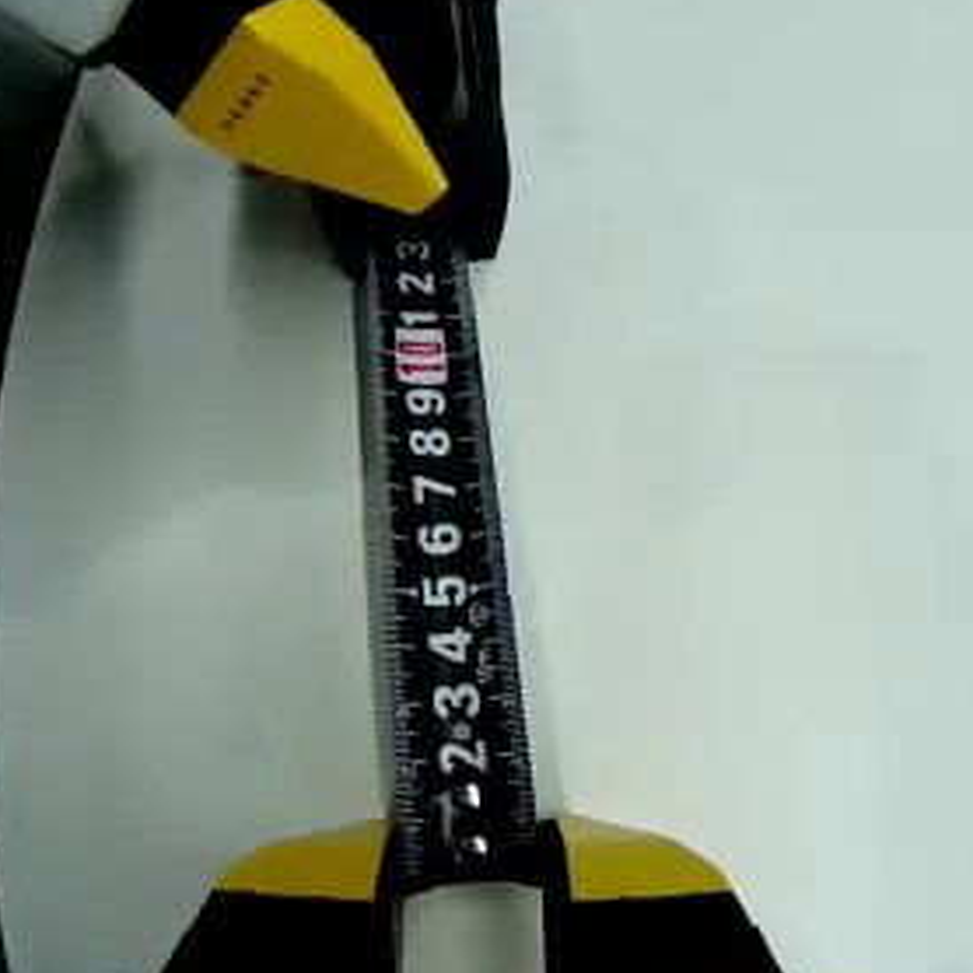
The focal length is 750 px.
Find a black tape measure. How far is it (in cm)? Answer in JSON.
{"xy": [449, 691], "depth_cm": 12.1}
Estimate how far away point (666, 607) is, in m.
0.14
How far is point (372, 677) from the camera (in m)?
0.14
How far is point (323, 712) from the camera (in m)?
0.14
